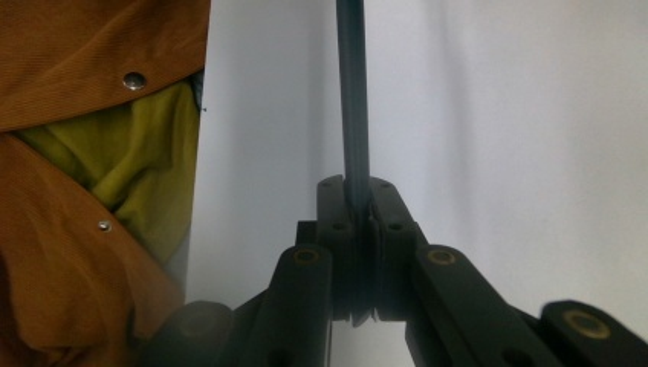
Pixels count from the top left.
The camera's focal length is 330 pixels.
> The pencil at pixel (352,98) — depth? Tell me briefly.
Roughly 8.7cm from the viewpoint.
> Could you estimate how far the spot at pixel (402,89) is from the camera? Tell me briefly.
I'd estimate 17.0cm.
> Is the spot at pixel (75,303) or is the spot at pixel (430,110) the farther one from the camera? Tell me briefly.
The spot at pixel (75,303) is deeper.
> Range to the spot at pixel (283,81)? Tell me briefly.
I'd say 17.8cm.
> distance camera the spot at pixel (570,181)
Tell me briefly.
15.7cm or so.
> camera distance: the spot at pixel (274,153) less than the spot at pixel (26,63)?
Yep
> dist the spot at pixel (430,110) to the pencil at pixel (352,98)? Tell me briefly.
About 9.4cm, straight-line.
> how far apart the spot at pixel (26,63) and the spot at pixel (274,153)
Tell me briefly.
My estimate is 17.7cm.
